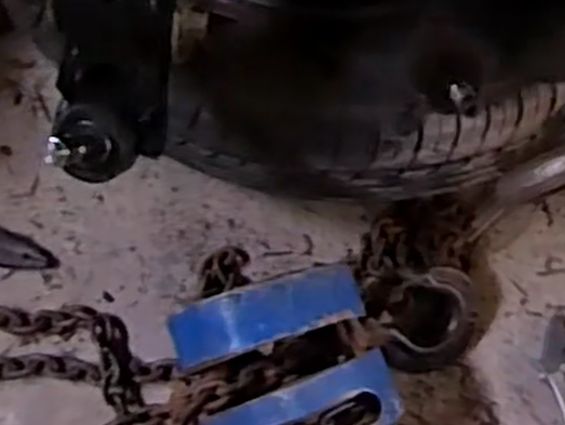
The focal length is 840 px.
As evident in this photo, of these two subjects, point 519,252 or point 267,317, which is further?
point 519,252

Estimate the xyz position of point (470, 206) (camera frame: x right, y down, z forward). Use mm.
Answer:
(163, -6, 722)

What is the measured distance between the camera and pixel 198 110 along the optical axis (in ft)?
1.893

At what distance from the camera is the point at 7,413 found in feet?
2.299

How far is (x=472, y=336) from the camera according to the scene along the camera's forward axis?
2.253ft

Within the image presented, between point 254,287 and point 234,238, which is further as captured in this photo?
point 234,238

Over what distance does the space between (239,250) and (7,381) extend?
21.7 cm

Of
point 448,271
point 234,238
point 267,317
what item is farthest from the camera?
point 234,238

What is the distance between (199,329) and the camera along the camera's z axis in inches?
22.78

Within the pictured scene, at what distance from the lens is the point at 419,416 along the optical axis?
0.676m

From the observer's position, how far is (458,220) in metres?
0.707

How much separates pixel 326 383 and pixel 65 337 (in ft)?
0.842

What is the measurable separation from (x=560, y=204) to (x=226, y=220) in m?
0.288

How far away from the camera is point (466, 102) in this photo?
1.480 ft

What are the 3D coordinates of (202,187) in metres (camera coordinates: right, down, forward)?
(-0.067, -0.020, 0.742)

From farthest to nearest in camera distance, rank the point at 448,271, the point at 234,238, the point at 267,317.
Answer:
1. the point at 234,238
2. the point at 448,271
3. the point at 267,317

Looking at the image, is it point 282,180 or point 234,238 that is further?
point 234,238

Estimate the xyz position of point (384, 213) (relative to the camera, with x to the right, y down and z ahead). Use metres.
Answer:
(0.086, 0.001, 0.706)

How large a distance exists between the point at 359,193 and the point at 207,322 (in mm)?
147

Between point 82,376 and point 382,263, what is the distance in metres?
0.262

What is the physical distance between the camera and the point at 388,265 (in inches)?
26.99

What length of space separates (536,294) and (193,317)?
29.6 cm

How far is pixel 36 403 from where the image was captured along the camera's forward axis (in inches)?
27.65
